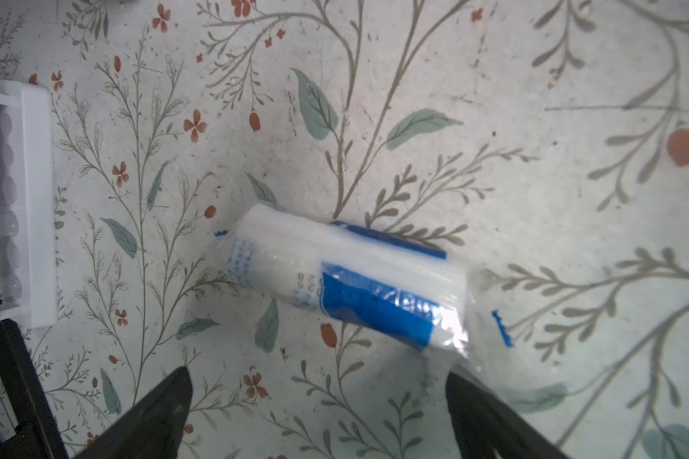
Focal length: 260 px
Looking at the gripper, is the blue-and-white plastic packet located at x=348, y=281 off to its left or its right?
right
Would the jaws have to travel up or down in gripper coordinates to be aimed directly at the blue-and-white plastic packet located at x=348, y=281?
up
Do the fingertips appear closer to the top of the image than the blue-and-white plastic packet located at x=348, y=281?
no
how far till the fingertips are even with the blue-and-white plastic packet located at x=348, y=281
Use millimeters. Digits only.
9
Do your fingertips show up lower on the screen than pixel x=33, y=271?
yes
